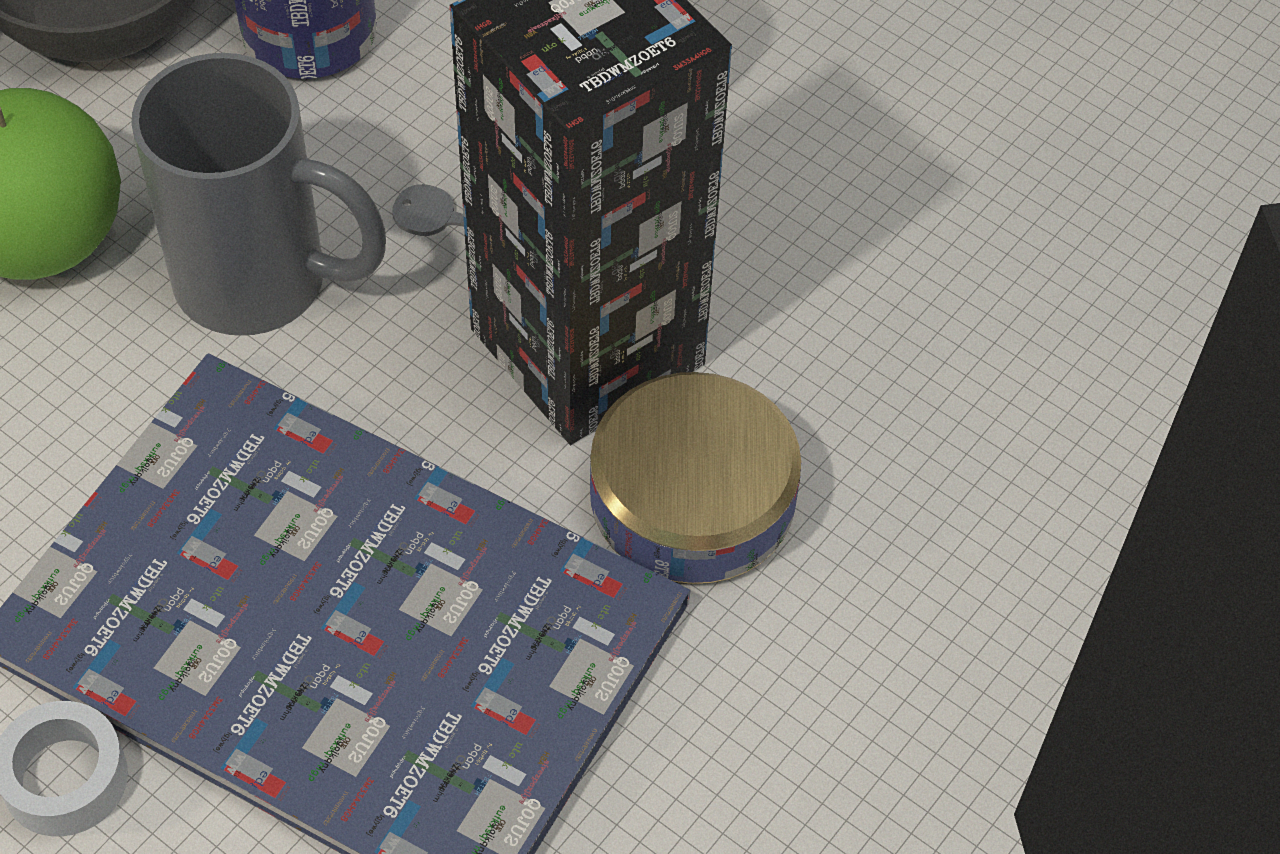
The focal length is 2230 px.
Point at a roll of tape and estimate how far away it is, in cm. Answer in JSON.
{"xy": [78, 802], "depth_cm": 82.5}
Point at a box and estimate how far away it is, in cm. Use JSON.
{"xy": [589, 191], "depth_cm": 80.6}
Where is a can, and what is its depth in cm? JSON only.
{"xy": [694, 476], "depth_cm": 89.0}
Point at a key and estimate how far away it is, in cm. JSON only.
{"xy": [425, 210], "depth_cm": 100.2}
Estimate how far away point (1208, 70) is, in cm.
106.4
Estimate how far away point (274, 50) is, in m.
1.027
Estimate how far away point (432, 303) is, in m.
0.978
